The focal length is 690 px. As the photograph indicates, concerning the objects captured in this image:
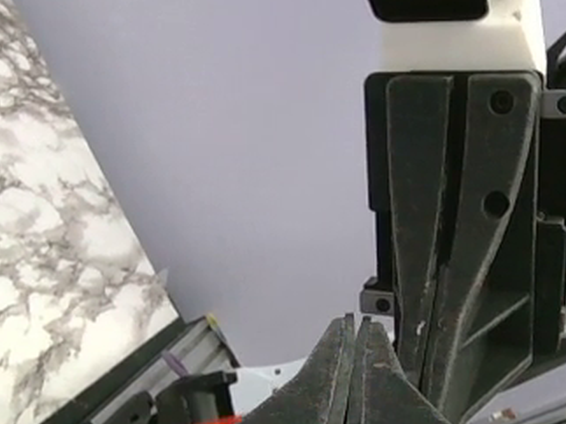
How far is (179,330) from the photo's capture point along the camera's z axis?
2.855ft

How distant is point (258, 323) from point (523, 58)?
2.364 ft

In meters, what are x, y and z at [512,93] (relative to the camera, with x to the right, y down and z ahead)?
(0.072, -0.037, 0.208)

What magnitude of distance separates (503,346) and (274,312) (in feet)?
2.24

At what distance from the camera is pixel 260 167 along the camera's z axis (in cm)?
87.5

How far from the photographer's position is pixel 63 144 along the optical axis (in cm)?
82.3

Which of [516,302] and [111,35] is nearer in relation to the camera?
[516,302]

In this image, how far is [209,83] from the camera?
34.32 inches

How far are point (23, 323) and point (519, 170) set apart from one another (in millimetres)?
539

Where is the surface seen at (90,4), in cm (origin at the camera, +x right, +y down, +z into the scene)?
(-23.0, -25.2, 89.0)

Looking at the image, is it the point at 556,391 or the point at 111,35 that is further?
the point at 111,35

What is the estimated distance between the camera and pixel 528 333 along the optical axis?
23.3 cm

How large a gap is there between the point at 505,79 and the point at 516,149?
22 millimetres

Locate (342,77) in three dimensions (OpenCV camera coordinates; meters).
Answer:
(0.073, -0.160, 0.832)

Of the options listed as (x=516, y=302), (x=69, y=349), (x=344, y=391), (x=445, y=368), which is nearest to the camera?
(x=344, y=391)

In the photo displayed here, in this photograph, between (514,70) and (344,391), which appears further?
(514,70)

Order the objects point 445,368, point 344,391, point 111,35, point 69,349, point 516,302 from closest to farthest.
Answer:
1. point 344,391
2. point 445,368
3. point 516,302
4. point 69,349
5. point 111,35

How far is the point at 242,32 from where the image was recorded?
85.1cm

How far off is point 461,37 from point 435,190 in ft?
0.20

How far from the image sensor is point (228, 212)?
89.5cm

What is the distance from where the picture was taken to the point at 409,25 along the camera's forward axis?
243 millimetres

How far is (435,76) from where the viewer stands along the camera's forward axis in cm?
22.1

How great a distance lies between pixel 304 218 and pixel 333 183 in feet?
0.19
